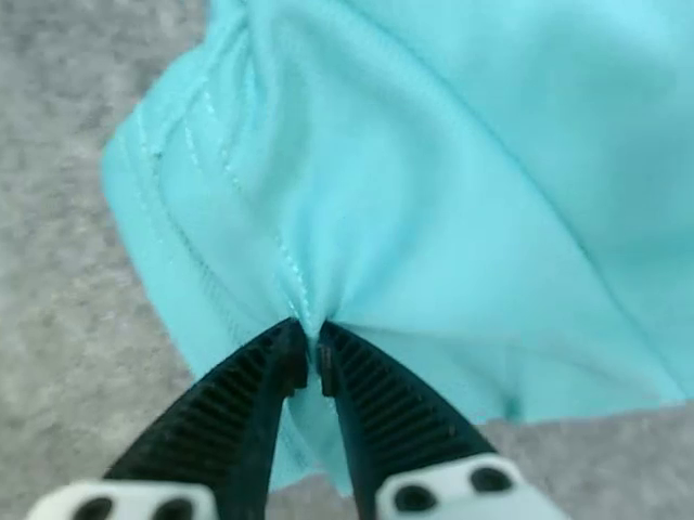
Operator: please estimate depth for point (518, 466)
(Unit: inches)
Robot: approx. 6.3 in
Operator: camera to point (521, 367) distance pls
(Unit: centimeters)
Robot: approx. 13.9 cm
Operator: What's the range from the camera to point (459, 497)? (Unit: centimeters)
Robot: approx. 7.2 cm
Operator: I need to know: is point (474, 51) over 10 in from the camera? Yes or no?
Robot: no
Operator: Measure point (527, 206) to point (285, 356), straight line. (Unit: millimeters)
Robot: approx. 69 mm
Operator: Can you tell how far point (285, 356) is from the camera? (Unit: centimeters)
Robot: approx. 11.2 cm
